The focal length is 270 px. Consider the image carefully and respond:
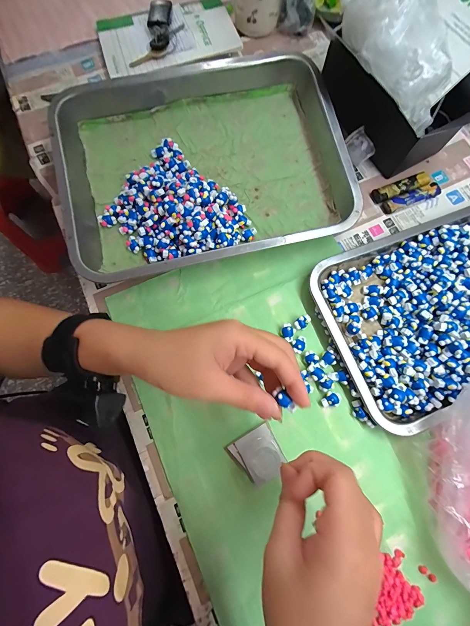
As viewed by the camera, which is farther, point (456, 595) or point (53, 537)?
point (456, 595)

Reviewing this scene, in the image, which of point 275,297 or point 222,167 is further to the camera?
point 222,167

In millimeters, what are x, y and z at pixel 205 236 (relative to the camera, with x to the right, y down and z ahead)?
(-36, -93, 331)

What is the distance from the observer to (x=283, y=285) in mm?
342

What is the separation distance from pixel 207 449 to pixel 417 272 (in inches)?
12.70

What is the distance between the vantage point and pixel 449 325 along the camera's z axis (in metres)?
0.296

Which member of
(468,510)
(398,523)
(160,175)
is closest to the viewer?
(468,510)

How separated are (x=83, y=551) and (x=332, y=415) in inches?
9.70

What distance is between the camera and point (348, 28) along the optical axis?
0.316m

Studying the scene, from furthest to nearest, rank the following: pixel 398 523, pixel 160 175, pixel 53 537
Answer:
pixel 160 175 → pixel 398 523 → pixel 53 537

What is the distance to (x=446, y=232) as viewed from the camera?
1.060 feet

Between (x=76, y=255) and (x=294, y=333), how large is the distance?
0.266 metres

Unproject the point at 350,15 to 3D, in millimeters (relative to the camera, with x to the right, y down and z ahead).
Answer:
(132, -339, 308)

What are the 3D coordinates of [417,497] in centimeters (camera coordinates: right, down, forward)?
(18.7, 19.0, 27.8)

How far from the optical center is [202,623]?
253mm

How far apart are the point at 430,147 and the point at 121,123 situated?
0.437m

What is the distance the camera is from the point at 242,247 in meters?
0.311

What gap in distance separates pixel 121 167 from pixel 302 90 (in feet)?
0.901

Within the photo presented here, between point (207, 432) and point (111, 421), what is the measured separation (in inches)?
3.98

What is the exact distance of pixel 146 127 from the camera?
0.389 metres

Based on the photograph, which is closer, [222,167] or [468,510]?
[468,510]

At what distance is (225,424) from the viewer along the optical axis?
11.80 inches

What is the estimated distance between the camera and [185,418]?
301 mm
